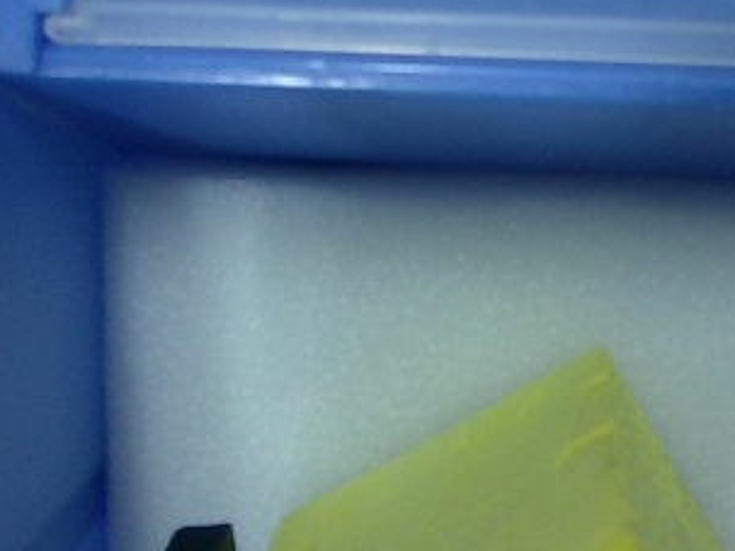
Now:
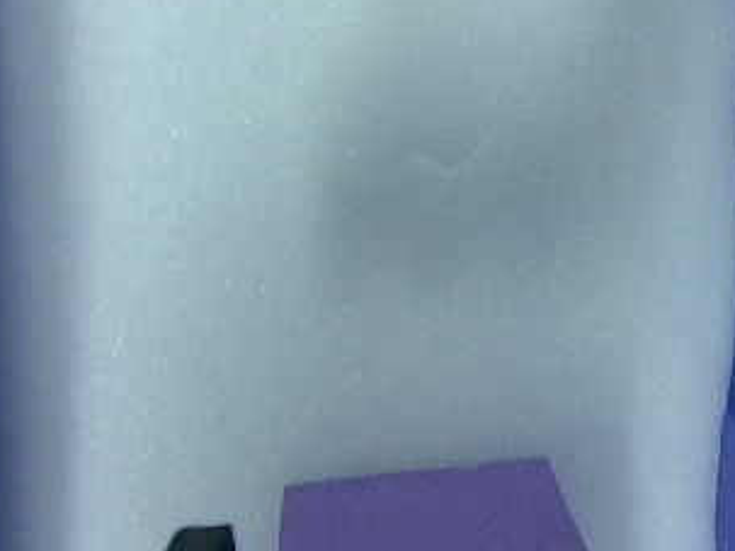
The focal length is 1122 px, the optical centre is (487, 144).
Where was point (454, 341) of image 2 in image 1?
out of view
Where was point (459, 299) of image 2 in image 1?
out of view
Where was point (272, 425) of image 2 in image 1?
out of view
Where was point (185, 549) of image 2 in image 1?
on the gripper
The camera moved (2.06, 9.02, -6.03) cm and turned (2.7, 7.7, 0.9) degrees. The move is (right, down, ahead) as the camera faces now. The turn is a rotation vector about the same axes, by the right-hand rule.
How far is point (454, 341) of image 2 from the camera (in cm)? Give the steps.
In image 1: out of view, so can't triangulate
Depth ≈ 26.1 cm
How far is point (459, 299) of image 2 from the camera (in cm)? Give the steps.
In image 1: out of view, so can't triangulate
Depth ≈ 26.0 cm
